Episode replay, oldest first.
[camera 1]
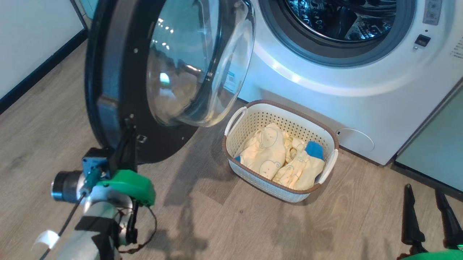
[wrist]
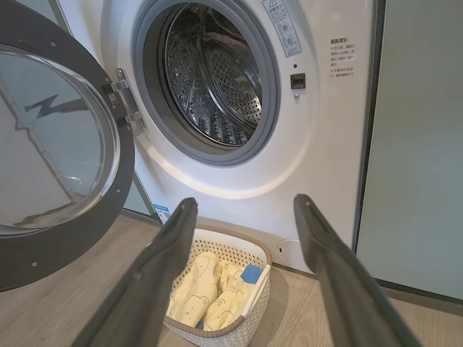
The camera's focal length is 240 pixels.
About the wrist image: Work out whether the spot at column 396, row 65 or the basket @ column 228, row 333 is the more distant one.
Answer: The basket @ column 228, row 333
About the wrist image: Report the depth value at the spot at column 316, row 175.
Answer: 0.40 m
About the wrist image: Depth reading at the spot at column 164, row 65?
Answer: 0.54 m
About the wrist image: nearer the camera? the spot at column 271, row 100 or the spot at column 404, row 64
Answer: The spot at column 404, row 64
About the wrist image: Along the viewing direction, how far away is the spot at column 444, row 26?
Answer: 0.22 m
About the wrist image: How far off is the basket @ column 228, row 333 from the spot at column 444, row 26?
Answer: 0.49 m
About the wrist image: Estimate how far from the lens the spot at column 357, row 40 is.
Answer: 0.27 m
